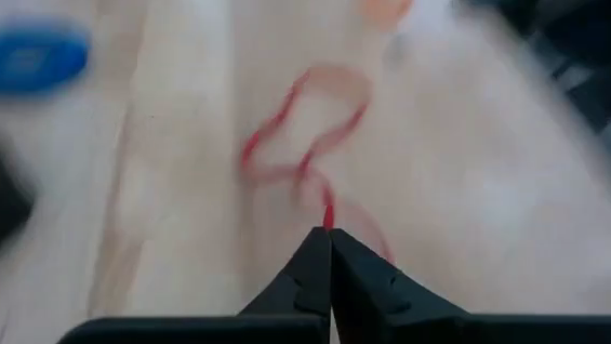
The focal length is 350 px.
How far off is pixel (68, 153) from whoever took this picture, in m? about 0.140 m
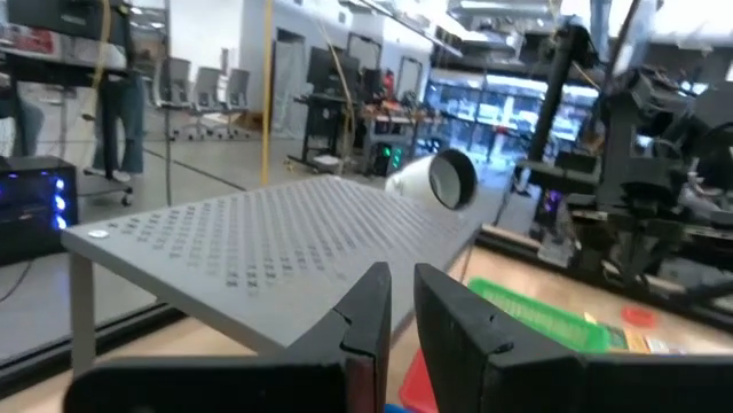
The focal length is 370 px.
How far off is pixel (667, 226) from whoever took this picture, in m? about 0.424 m
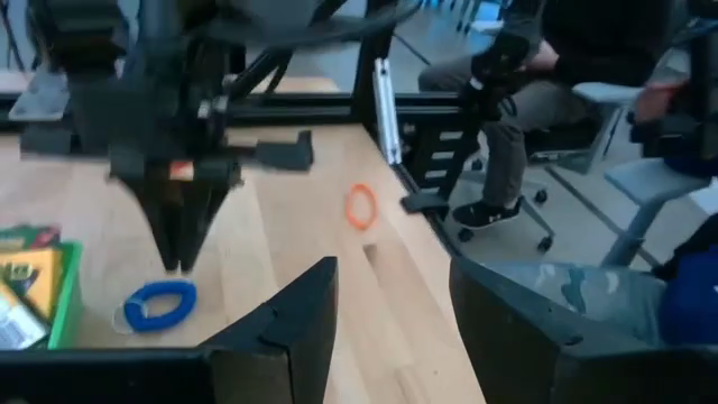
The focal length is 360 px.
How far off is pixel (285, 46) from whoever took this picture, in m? about 0.202 m
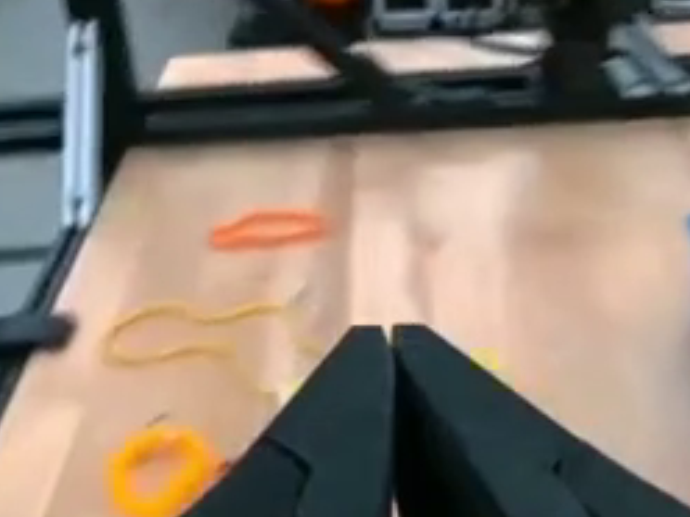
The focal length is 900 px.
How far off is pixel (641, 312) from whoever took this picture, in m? about 0.514 m
